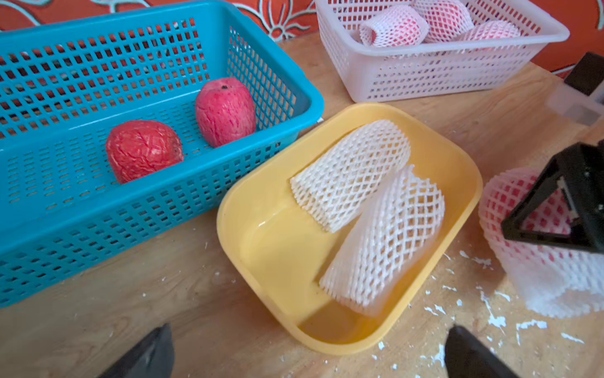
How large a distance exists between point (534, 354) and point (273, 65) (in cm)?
35.8

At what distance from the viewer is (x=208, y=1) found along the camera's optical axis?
0.367 meters

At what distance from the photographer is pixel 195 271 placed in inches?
10.65

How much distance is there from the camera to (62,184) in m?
0.317

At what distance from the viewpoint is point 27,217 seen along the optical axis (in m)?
0.292

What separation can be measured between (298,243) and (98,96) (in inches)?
12.27

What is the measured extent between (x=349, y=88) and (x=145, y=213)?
0.311 meters

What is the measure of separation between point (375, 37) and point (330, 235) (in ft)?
1.013

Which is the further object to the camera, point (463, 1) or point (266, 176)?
point (463, 1)

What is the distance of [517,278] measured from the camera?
0.240 metres

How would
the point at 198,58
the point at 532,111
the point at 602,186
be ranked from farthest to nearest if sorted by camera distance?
the point at 532,111 → the point at 198,58 → the point at 602,186

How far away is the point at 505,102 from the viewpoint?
453mm

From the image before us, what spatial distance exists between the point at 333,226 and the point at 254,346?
122mm

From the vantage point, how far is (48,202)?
0.303m

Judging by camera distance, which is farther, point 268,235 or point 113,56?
point 113,56

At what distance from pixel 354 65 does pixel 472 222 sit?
23.1cm

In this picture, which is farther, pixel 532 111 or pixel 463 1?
pixel 463 1

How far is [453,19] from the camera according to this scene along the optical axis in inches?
18.80

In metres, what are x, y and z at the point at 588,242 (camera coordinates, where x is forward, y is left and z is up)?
(0.184, -0.194, -0.034)

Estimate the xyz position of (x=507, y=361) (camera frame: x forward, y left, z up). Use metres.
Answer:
(0.237, -0.176, -0.138)

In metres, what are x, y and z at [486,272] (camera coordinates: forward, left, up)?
(0.282, -0.189, -0.080)

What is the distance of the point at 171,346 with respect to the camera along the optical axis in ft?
0.331

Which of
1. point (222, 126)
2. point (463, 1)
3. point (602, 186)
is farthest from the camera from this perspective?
point (463, 1)
